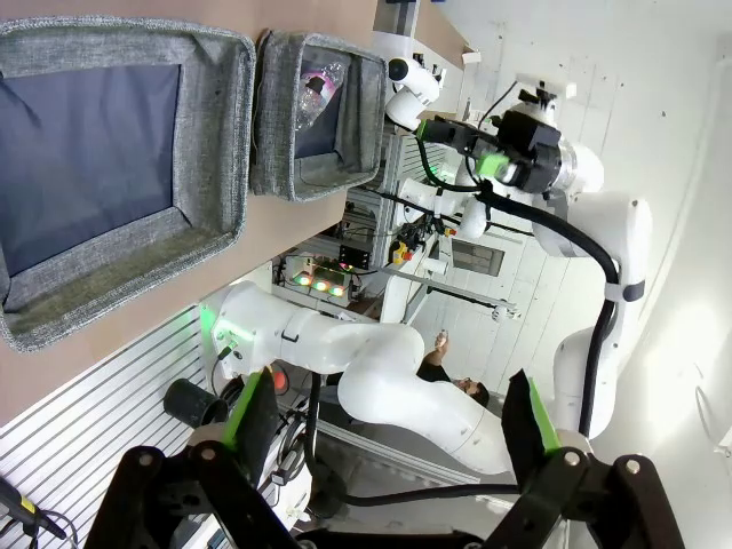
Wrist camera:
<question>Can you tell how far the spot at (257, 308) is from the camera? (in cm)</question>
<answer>Looks like 79.4cm.</answer>
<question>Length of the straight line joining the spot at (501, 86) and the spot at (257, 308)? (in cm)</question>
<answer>276.5cm or so.</answer>
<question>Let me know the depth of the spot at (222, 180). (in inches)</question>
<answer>I'd say 16.4in.</answer>
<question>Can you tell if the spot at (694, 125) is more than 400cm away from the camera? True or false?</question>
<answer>false</answer>
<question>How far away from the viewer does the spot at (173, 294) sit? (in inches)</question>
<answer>It's 18.3in away.</answer>
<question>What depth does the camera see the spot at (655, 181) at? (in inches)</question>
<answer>Looks like 102.5in.</answer>
